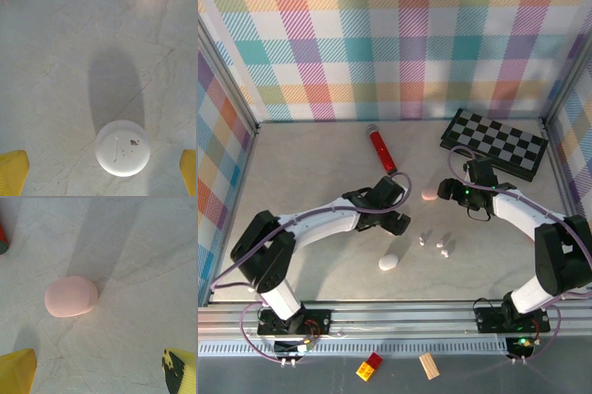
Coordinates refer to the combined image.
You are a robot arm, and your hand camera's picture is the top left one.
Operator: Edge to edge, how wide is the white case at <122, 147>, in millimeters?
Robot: ~48 mm
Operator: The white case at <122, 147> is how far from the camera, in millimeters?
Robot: ~136 mm
